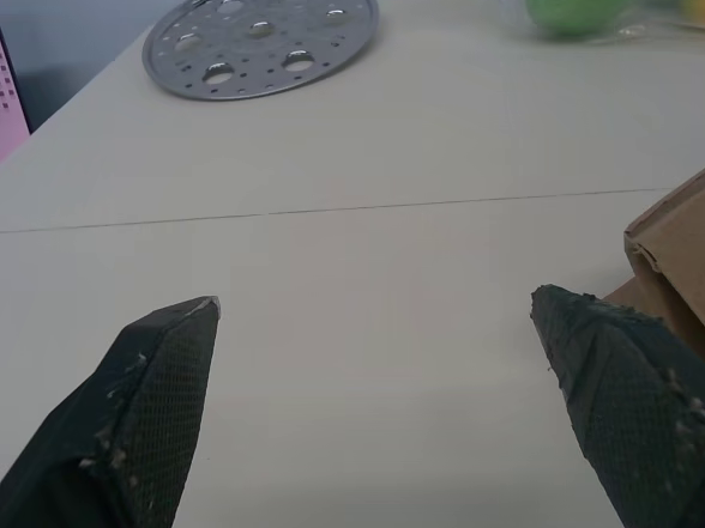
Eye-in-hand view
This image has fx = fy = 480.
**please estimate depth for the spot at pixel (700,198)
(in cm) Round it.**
about 12 cm

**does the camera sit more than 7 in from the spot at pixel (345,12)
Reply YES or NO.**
YES

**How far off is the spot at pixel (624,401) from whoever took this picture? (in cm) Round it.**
about 7 cm

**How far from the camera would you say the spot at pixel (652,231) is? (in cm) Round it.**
about 12 cm

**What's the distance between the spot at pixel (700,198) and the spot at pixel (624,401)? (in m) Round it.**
about 0.08 m

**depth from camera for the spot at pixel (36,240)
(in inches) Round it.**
about 11 in

